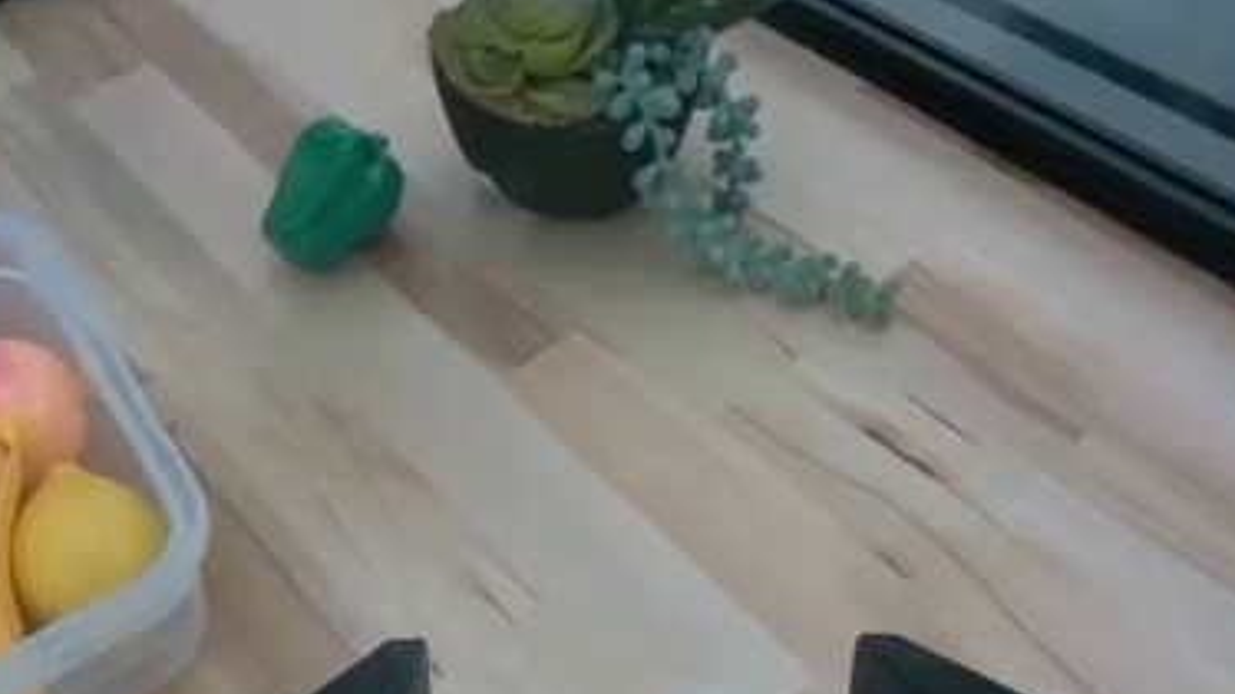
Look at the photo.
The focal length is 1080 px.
After a quarter turn to the left, which edge would the lemon be closer to, the bottom or top?
=> Bottom
If the lemon were pushed directly toward the centre of the photo, which way would it move in the image, left or right?
=> Right
